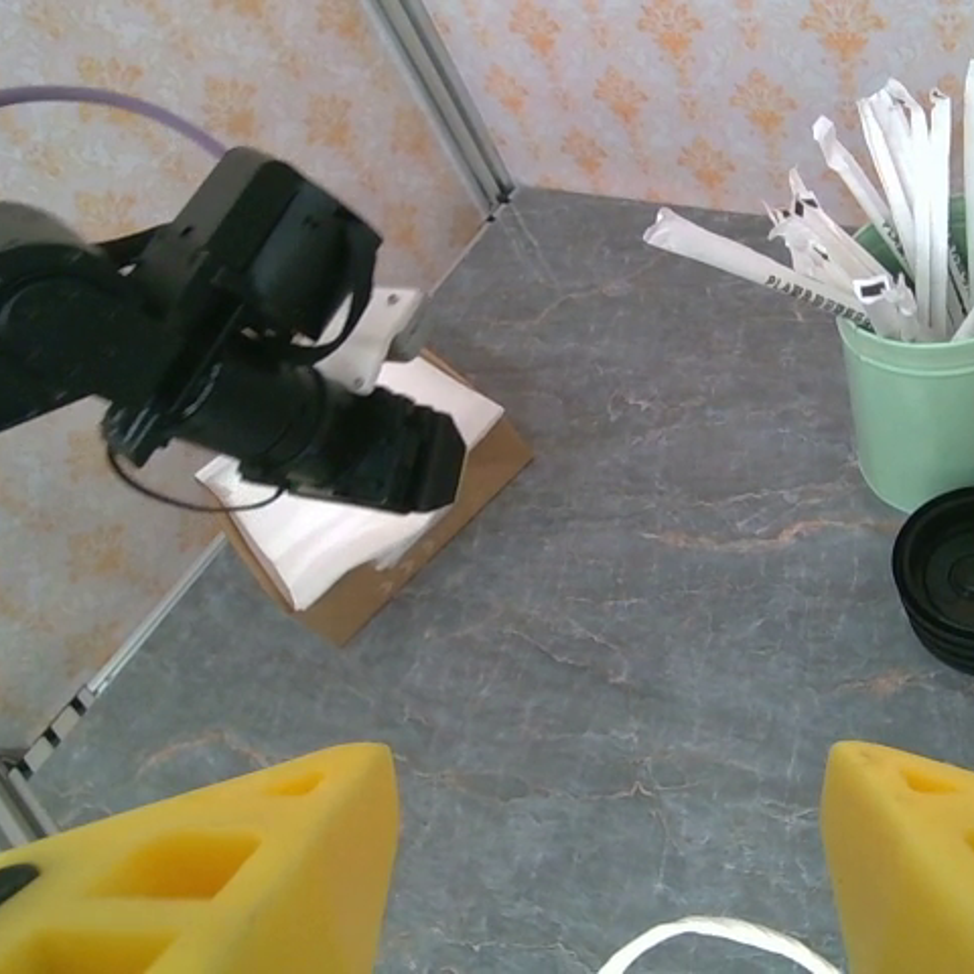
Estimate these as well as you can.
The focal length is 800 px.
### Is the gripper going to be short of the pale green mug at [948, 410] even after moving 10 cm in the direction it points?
Yes.

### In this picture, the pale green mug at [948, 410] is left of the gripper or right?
Right.

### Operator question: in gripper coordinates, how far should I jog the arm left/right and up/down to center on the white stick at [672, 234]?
Right by 2.4 cm, up by 2.5 cm.

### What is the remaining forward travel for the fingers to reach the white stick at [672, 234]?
24.1 cm.

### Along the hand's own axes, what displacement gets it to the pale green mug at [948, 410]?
Right by 17.1 cm, down by 6.9 cm, forward by 30.2 cm.

